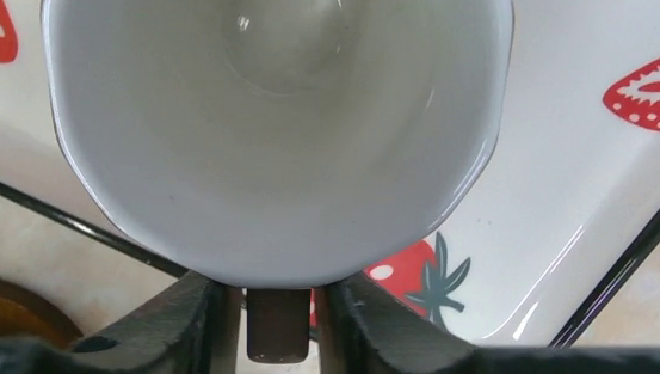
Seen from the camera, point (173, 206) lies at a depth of 9.0 centimetres.
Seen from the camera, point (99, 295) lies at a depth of 23.1 centimetres.
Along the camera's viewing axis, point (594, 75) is 20.9 centimetres out.
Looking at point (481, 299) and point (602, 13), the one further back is point (481, 299).
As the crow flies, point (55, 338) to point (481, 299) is 19.4 centimetres.
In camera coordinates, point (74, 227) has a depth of 20.8 centimetres.
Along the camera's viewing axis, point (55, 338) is 22.6 centimetres out.
